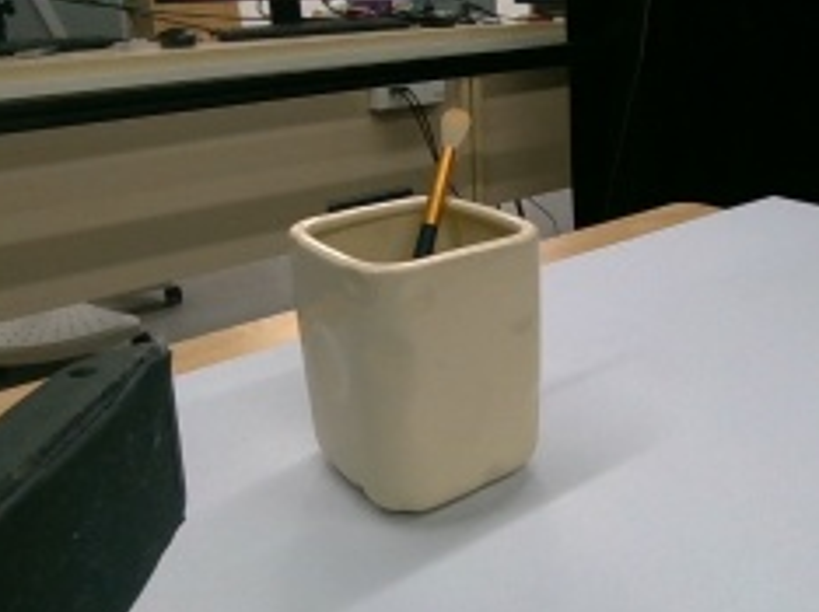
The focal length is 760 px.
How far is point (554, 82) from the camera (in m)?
1.818
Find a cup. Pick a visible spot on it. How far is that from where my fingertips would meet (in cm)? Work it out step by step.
Where the fingertips would meet: at (517, 375), depth: about 11.4 cm
Cup: at (418, 326), depth: about 26.9 cm
Forward = object depth - fingertip depth = 26.9 - 11.4 = 15.5 cm
Right of the fingertips: about -2.2 cm
Down from the fingertips: about -0.7 cm
Distance = sqrt(forward^2 + right^2 + down^2) = sqrt(15.5^2 + (-2.2)^2 + (-0.7)^2) = 15.7 cm
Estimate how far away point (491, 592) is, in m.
0.266
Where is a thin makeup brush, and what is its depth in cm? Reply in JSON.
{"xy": [453, 120], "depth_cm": 33.0}
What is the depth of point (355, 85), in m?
1.204
